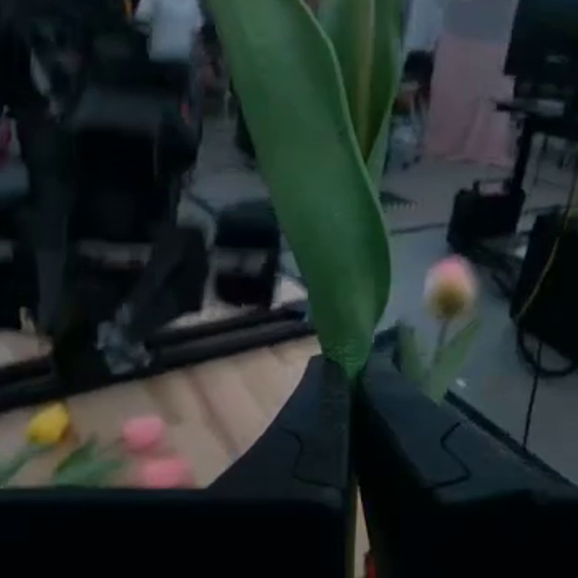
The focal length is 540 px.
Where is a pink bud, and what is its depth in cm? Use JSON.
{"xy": [146, 429], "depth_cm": 57.9}
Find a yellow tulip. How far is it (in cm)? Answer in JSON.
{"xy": [50, 424], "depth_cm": 56.2}
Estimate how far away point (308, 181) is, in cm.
10.5
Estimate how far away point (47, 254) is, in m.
0.27
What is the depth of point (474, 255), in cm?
326.4
